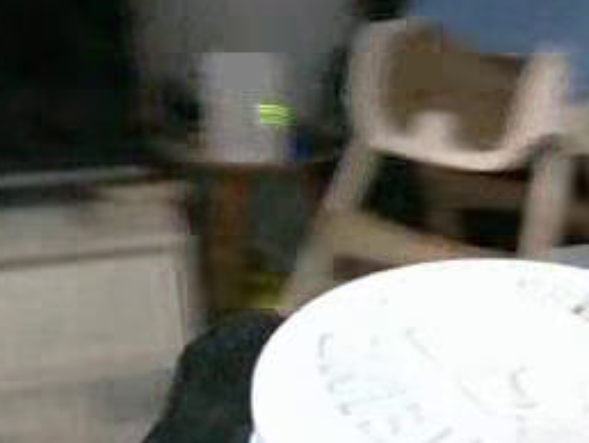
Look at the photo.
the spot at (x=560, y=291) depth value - 7.2 cm.
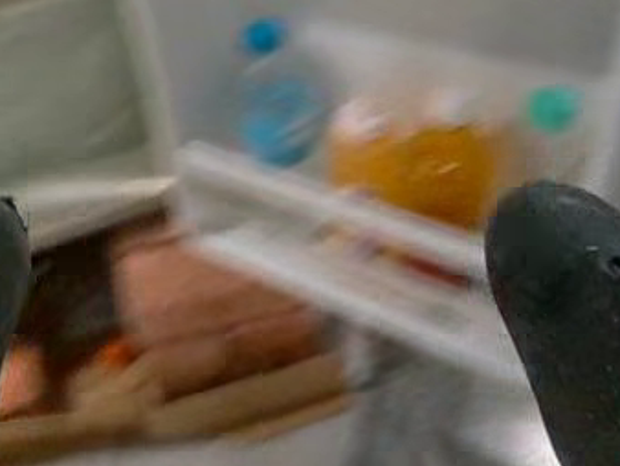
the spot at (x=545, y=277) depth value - 9.0 cm.
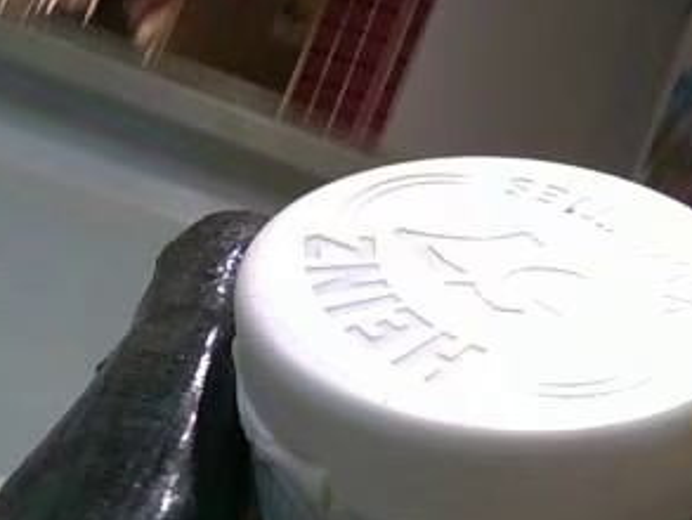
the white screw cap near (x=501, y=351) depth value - 5.9 cm.
